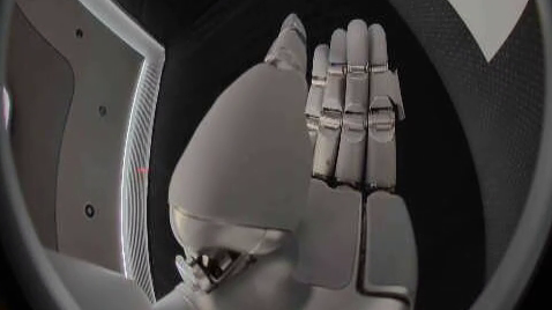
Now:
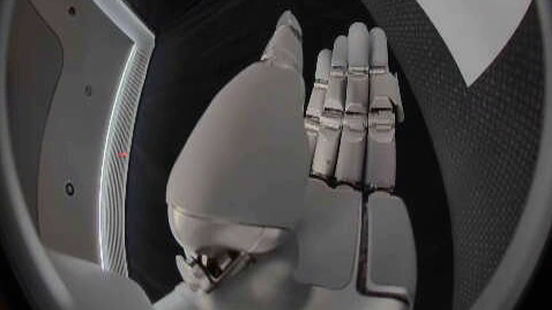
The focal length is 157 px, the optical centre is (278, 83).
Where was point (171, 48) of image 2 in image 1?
[182, 58]
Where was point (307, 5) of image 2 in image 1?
[319, 1]
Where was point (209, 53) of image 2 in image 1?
[224, 59]
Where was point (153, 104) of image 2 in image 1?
[168, 117]
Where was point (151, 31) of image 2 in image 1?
[161, 44]
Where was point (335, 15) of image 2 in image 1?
[348, 8]
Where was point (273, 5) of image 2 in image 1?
[284, 4]
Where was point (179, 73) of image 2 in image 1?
[194, 82]
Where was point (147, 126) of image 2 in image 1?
[164, 139]
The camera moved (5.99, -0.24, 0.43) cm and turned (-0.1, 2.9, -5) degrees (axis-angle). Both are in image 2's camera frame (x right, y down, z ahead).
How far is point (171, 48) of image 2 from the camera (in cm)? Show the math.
Match in image 1: (182, 58)
Lens distortion: too large to triangulate
Depth by eye ≈ 124.5 cm
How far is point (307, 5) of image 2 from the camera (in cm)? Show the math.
Match in image 1: (319, 1)
Lens distortion: too large to triangulate
Depth by eye ≈ 83.5 cm
